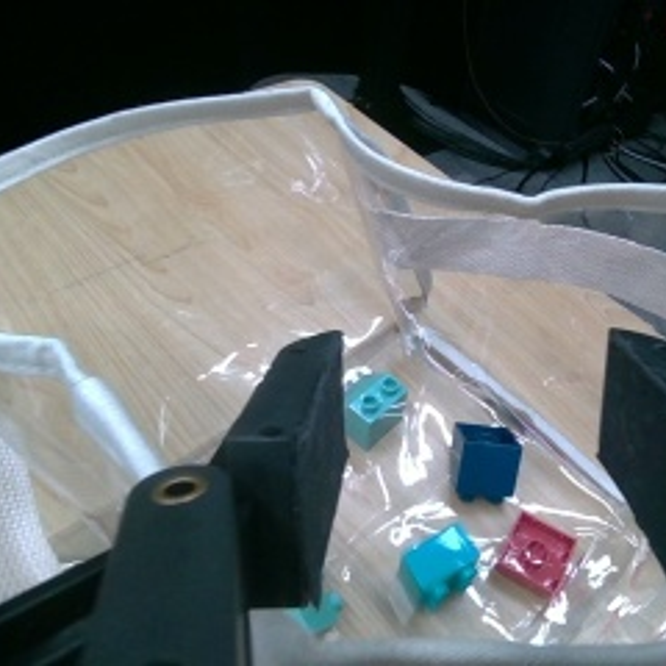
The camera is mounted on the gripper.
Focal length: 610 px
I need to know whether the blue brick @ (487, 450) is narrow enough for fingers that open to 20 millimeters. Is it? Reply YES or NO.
NO.

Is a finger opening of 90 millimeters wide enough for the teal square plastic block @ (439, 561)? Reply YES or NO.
YES.

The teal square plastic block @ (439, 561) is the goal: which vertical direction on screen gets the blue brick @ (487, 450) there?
Down.

